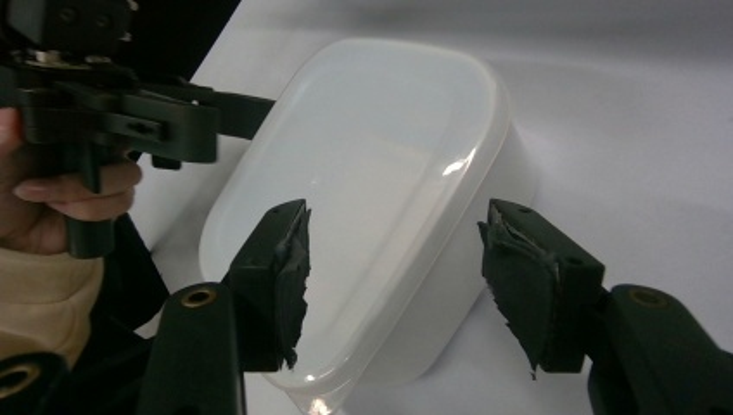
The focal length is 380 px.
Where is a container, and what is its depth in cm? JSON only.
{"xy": [363, 208], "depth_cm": 12.3}
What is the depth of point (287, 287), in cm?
7.9
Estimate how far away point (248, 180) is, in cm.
16.9
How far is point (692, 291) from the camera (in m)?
0.12
